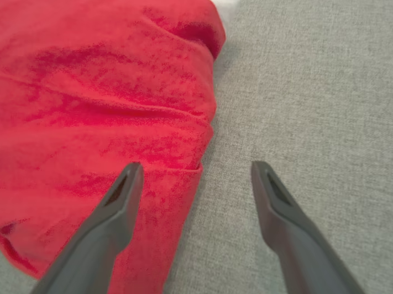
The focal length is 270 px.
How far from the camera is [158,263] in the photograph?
114mm

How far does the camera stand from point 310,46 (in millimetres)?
182

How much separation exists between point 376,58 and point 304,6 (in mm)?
72

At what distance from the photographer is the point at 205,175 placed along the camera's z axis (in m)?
0.146

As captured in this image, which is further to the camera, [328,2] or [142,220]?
[328,2]

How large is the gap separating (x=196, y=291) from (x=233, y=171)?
0.060 meters

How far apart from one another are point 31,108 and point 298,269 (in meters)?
0.140

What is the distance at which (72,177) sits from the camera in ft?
0.406

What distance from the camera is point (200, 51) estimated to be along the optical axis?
5.57 inches

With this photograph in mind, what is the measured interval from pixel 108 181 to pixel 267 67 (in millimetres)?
122

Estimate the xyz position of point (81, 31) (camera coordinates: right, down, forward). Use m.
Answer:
(-0.057, -0.058, 0.133)

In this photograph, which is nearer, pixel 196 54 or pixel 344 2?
pixel 196 54

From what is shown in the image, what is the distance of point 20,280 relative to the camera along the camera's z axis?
0.141m

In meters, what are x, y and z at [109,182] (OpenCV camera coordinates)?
(-0.040, 0.016, 0.123)

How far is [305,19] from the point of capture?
19.8cm

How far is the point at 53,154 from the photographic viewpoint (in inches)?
5.02

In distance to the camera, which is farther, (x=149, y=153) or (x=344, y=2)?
(x=344, y=2)
